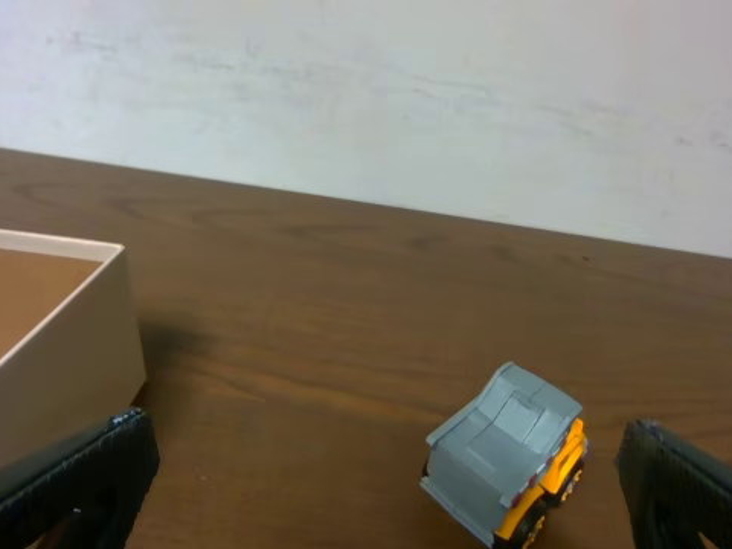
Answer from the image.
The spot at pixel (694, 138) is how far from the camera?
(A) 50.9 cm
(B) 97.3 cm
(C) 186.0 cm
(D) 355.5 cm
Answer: (A)
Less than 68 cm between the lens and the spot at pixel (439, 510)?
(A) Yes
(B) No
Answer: (A)
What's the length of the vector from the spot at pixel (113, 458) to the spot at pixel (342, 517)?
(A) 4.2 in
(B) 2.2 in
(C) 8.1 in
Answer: (C)
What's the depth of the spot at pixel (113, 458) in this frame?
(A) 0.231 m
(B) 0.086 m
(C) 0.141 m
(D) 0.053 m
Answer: (B)
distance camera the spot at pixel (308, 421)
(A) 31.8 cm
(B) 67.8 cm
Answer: (A)
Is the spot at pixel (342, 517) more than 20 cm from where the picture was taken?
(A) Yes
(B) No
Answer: (A)
